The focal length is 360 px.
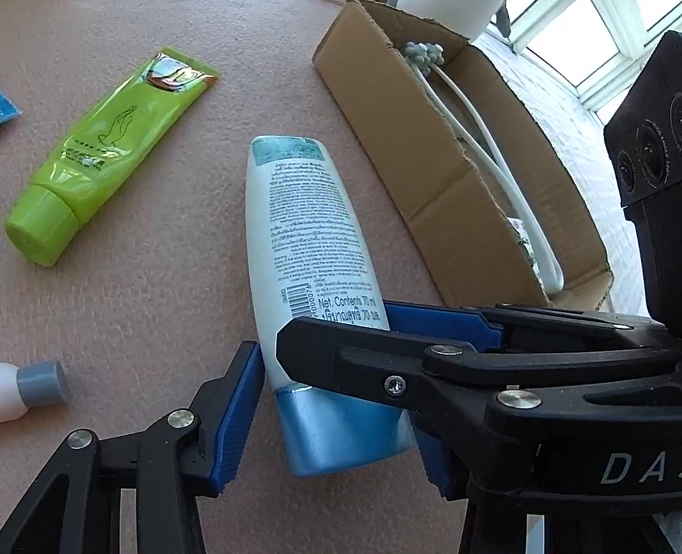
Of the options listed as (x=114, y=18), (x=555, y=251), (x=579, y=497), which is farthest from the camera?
(x=555, y=251)

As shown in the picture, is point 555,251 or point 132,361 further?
point 555,251

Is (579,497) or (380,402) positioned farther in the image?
(380,402)

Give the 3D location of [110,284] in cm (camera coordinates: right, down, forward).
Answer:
(-9.2, 0.4, 12.1)

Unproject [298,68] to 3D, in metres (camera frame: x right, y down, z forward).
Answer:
(-0.030, -0.153, 0.228)

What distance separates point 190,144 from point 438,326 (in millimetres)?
146

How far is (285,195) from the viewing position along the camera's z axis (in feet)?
0.437

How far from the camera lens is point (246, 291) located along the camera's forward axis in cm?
15.0

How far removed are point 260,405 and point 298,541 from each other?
0.205 ft

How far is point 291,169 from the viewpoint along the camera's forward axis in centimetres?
14.0

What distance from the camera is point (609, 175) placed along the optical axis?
772 mm

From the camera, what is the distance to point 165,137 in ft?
0.510

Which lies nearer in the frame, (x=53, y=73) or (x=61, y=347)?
(x=61, y=347)

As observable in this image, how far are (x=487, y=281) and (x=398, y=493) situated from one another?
115 millimetres

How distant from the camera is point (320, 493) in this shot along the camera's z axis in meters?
0.131

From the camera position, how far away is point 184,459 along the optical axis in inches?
2.66

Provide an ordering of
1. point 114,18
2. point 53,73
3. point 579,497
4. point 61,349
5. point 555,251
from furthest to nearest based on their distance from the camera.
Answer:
point 555,251
point 114,18
point 53,73
point 61,349
point 579,497

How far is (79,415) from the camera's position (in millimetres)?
97

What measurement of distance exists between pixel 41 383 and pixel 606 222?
0.749 meters

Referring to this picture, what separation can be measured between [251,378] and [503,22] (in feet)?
1.569

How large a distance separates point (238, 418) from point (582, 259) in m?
0.304

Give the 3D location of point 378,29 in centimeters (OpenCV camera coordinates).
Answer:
(2.4, -14.8, 17.6)

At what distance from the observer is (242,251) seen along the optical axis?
0.512 feet
